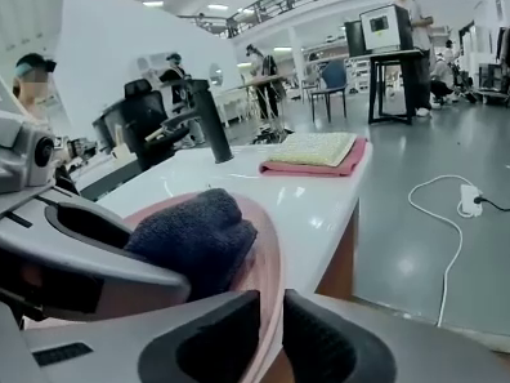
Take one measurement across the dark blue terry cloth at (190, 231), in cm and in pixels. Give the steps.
Real size ≈ 6.2 cm
Edge pixels: (163, 210), (238, 269)
Size in the image = √((238 - 163)² + (269 - 210)²) = 95 px
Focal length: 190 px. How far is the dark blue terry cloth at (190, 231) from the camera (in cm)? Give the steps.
Distance = focal length · real size / size in the image = 190 · 6.2 / 95 = 12.4 cm
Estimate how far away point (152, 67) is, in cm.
257.0
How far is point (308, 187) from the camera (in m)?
0.246
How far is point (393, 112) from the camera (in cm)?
198.0
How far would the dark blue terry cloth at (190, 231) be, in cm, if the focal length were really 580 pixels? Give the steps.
Distance = focal length · real size / size in the image = 580 · 6.2 / 95 = 37.9 cm
